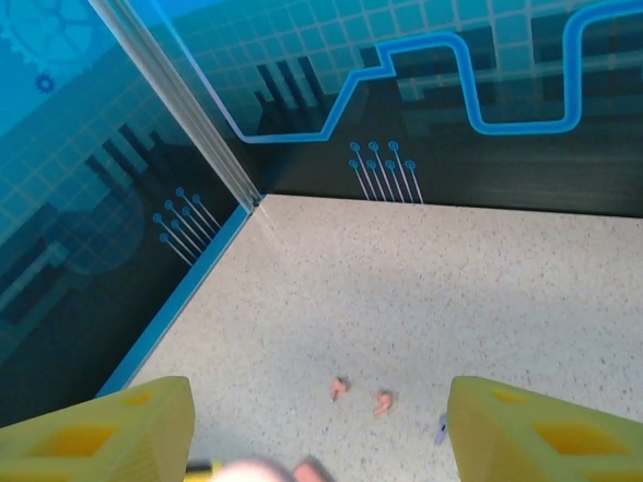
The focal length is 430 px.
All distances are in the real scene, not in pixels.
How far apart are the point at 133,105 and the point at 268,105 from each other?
0.25 meters

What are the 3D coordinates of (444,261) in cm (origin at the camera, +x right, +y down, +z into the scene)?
(18.7, 3.2, 65.6)

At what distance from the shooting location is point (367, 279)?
693 millimetres

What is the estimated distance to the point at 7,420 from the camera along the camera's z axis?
66.8 cm

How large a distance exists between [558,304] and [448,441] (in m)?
0.22

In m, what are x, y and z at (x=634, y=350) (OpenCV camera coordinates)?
(0.345, 0.120, 0.474)

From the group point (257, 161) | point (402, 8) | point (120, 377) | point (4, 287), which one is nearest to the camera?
point (402, 8)

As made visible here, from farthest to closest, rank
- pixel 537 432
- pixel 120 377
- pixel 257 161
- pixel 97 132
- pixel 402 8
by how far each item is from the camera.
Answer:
pixel 257 161
pixel 120 377
pixel 97 132
pixel 402 8
pixel 537 432

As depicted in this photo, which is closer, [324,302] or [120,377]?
[324,302]

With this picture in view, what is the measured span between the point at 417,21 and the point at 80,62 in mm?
551

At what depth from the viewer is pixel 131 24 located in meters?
0.74

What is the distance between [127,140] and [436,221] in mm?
574

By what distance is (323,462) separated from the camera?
52.9 centimetres

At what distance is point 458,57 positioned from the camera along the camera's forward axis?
20.74 inches

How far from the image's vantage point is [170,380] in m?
0.09

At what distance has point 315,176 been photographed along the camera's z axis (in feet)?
2.80

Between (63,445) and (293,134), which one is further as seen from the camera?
(293,134)

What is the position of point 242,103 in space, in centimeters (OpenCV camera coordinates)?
(-14.7, -25.6, 79.0)

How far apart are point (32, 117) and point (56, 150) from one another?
0.06 meters

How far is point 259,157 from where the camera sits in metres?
0.90

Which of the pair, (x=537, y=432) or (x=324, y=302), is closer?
(x=537, y=432)

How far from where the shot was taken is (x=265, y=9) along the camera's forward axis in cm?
60.7
